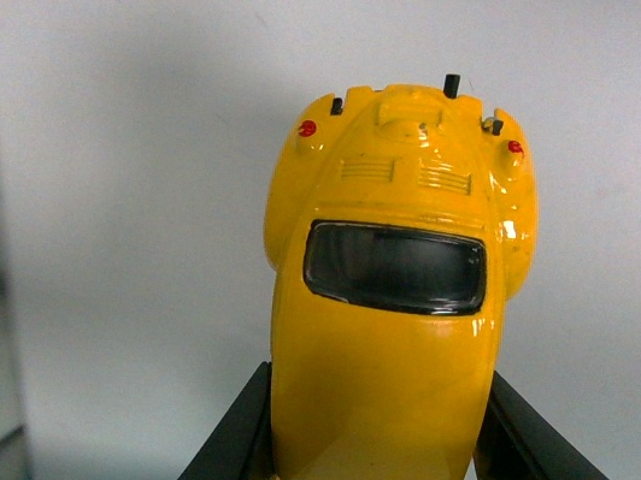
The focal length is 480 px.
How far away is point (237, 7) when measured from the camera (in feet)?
0.59

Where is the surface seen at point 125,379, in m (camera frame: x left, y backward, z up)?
(0.093, -0.225, -0.067)

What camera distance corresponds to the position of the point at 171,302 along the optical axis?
210 mm

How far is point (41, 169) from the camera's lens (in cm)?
21.3

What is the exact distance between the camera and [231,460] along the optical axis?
67mm

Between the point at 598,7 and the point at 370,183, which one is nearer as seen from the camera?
the point at 370,183

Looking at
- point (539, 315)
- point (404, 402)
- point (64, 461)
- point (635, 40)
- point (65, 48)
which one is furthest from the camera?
point (64, 461)

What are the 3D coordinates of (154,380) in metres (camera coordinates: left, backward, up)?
(0.077, -0.221, -0.066)

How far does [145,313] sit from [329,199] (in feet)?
0.54

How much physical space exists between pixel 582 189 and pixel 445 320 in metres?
0.12

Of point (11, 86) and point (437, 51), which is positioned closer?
point (437, 51)

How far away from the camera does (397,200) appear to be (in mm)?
74

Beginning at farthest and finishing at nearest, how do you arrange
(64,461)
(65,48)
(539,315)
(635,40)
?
1. (64,461)
2. (65,48)
3. (539,315)
4. (635,40)

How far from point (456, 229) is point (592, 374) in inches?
5.42

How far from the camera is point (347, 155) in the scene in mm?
78

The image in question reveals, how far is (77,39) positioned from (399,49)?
0.13 m

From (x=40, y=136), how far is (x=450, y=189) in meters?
0.20

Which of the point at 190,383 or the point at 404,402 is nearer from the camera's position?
the point at 404,402

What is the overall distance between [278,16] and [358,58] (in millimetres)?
33

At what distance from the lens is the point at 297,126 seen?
86 mm

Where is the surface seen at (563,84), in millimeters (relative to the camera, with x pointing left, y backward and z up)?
(-79, -159, 51)

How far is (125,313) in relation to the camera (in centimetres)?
21.7

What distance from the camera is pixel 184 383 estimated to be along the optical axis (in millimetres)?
216
